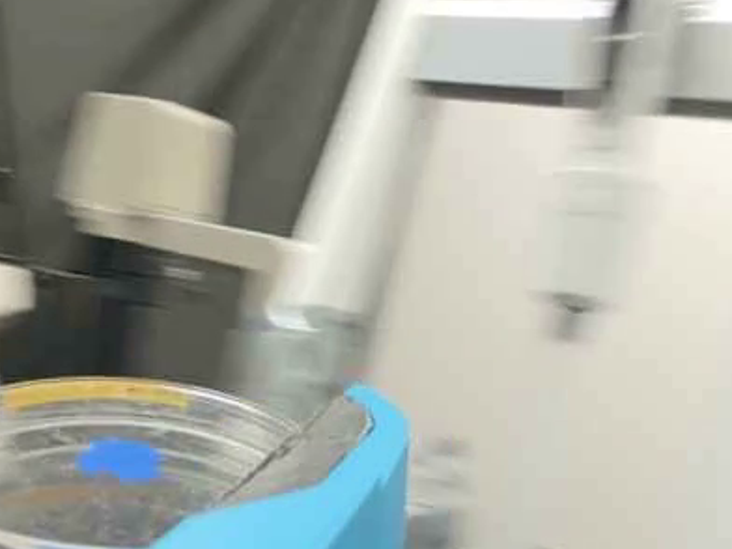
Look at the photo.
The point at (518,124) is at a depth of 125.1 centimeters.
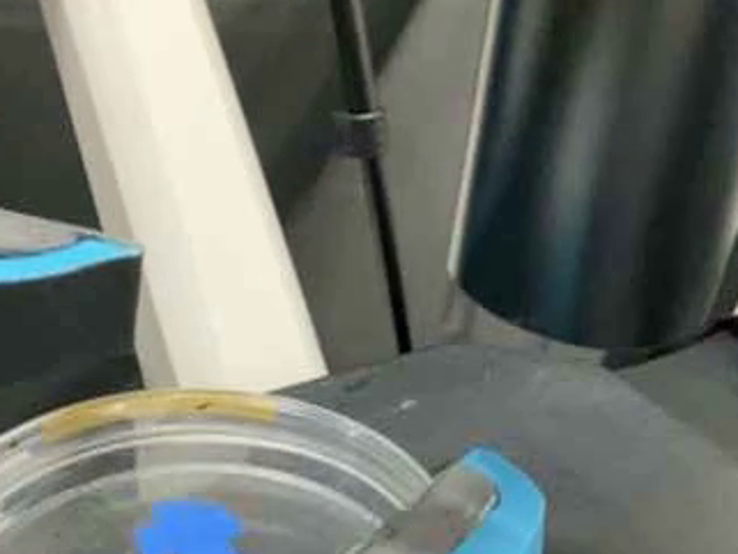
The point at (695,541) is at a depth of 23.6 centimeters.
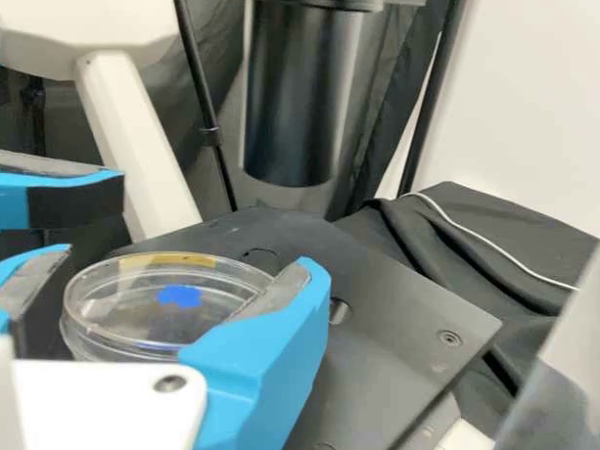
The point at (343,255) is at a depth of 29.4 centimeters.
